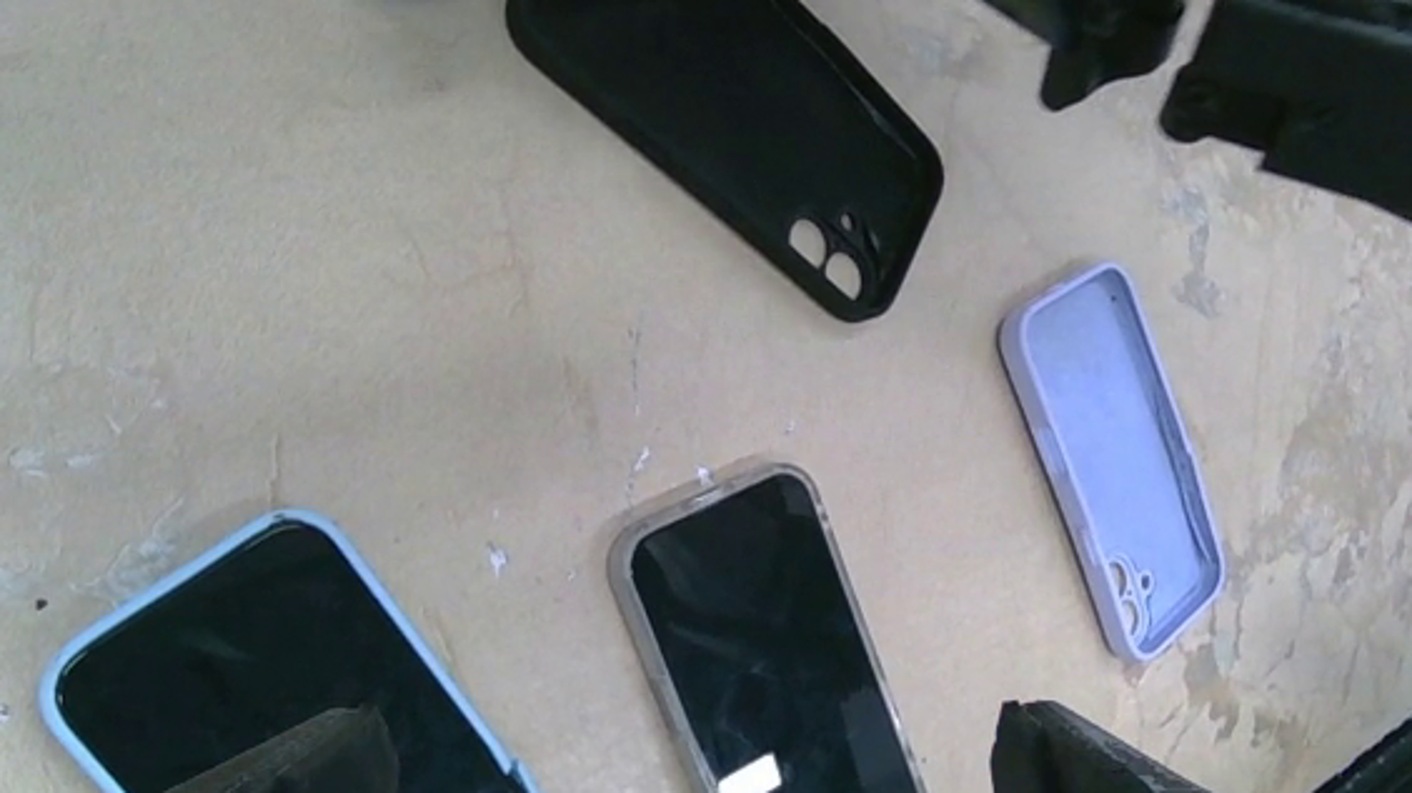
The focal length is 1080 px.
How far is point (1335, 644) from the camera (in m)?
0.530
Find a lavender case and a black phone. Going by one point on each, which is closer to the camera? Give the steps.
Lavender case: at (1077, 348), depth ≈ 42.6 cm
Black phone: at (724, 571), depth ≈ 32.5 cm
Compare the depths: 32.5 < 42.6
Closer to the camera: black phone
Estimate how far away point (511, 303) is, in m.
0.301
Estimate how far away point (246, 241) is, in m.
0.263
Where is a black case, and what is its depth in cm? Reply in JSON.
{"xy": [659, 21], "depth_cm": 32.3}
